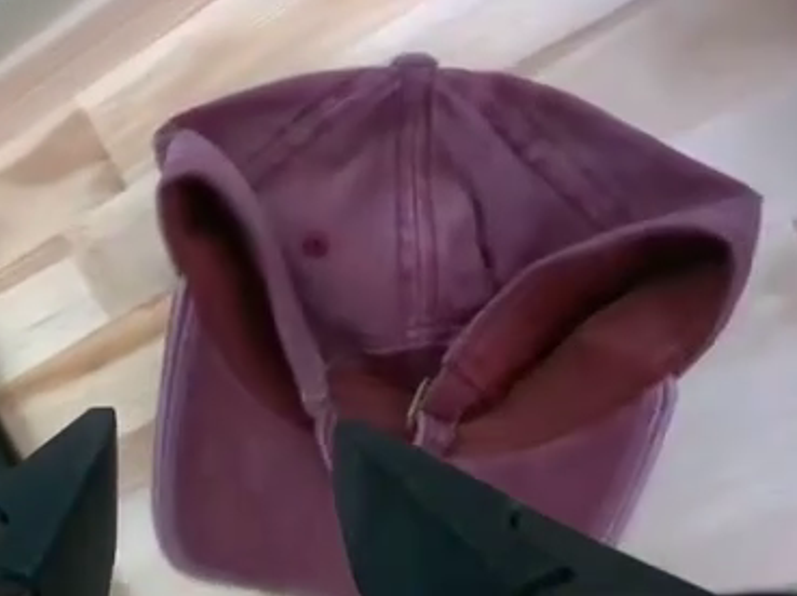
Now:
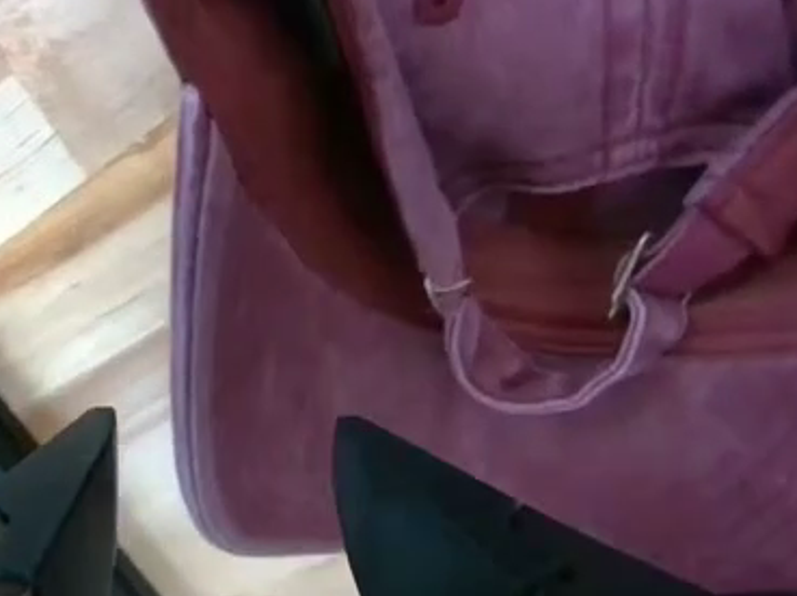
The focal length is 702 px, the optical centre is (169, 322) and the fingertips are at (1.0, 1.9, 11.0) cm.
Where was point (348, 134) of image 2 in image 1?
[263, 310]
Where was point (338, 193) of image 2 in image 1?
[256, 340]
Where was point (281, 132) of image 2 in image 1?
[227, 304]
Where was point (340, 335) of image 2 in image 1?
[256, 430]
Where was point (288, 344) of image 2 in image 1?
[224, 435]
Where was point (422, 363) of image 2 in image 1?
[304, 449]
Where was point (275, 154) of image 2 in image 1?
[224, 315]
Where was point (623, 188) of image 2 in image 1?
[417, 356]
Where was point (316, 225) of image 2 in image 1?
[244, 356]
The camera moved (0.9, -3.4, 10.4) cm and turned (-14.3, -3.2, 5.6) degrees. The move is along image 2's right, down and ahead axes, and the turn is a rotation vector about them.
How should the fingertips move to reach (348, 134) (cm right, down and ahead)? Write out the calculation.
Same point in image 1: (263, 310)
Lens distortion: small
With the camera's turn undone = (263, 310) rotated by (14.3, 3.2, -5.6) degrees = (297, 118)
Disparity in x = 297 - 348 = -51 px
Pixels from centre = 297 - 169 = 128 px
Depth = (focal length * move right - pixels from centre * move ahead) / disparity = (702 * 0.9 - 128 * 10.4) / (-51) = (631.8 - 1331.2) / (-51) = -699.4 / (-51) = 13.7 cm
Right of the camera = (x - centre x) * depth / focal length = (348 - 169) * 13.7 / 702 = 3.5 cm
Down from the camera = (y - centre y) * depth / focal length = (134 - 322) * 13.7 / 702 = -3.7 cm
From the fingertips = (right, down, depth) - fingertips = (3.5, -3.7, 13.7) - (1.0, 1.9, 11.0) = (2.5, -5.6, 2.7) cm
Is that point where the fingertips would close? no
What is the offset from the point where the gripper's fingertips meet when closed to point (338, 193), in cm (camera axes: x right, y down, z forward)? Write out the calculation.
Same point in image 1: (256, 340)
Lens distortion: small
With the camera's turn undone = (256, 340) rotated by (14.3, 3.2, -5.6) degrees = (292, 151)
Disparity in x = 292 - 338 = -46 px
Pixels from centre = 292 - 169 = 123 px
Depth = (focal length * move right - pixels from centre * move ahead) / disparity = (702 * 0.9 - 123 * 10.4) / (-46) = (631.8 - 1279.2) / (-46) = -647.4 / (-46) = 14.1 cm
Right of the camera = (x - centre x) * depth / focal length = (338 - 169) * 14.1 / 702 = 3.4 cm
Down from the camera = (y - centre y) * depth / focal length = (193 - 322) * 14.1 / 702 = -2.6 cm
From the fingertips = (right, down, depth) - fingertips = (3.4, -2.6, 14.1) - (1.0, 1.9, 11.0) = (2.4, -4.5, 3.1) cm
Is that point where the fingertips would close? no
